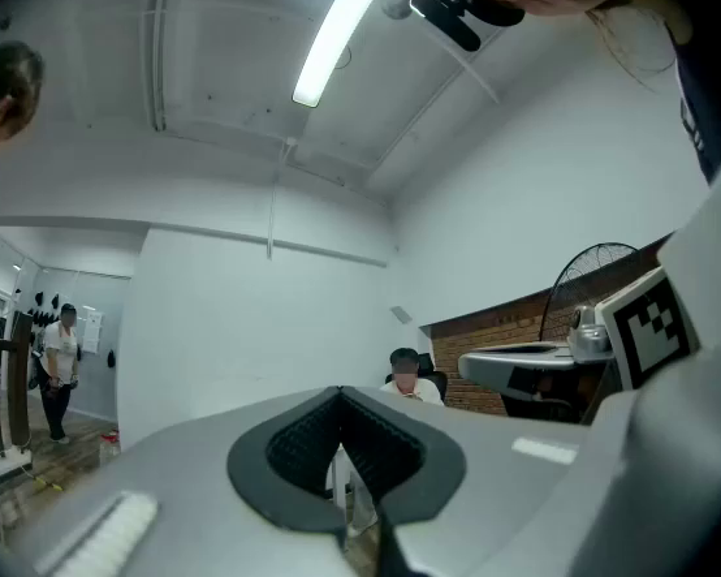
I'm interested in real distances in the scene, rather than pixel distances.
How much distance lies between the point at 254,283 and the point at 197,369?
2.519ft

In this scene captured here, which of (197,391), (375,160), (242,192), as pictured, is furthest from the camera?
(375,160)

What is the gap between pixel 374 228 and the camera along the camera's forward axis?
7.765 feet

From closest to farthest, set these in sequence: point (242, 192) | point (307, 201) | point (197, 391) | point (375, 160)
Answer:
point (197, 391) < point (242, 192) < point (307, 201) < point (375, 160)

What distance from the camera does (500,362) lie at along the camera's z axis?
0.115 meters

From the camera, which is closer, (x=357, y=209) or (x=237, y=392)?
(x=237, y=392)

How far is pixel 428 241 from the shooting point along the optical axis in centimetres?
206.5

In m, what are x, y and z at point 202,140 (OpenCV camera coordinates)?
(-1.723, -1.695, 1.478)

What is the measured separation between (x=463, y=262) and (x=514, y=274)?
0.462m

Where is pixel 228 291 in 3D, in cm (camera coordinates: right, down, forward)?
(-99.6, 1.7, 129.6)

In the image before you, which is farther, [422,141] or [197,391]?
[422,141]

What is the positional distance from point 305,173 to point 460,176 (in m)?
1.720

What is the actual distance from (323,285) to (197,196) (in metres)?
1.437

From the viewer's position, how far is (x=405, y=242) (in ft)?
7.729

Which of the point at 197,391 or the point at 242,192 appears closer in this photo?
the point at 197,391

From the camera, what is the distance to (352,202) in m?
2.322

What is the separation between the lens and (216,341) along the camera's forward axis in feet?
3.729

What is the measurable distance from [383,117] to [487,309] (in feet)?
7.249

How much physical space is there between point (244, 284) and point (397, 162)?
2261mm

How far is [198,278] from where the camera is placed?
1197mm

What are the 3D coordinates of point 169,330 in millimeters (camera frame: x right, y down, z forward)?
(-1295, 286, 975)

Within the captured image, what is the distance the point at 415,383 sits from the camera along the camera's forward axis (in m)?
1.299

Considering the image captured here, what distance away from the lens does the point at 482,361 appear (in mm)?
128
